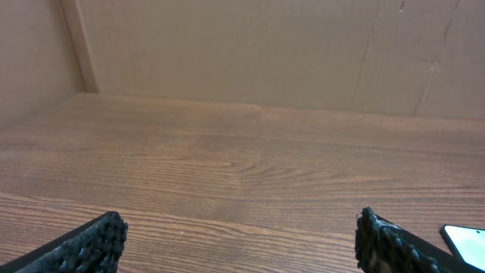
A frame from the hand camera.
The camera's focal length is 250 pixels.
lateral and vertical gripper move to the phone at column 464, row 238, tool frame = 252 millimetres right, 154 millimetres down.
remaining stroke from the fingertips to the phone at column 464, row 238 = 129 millimetres.
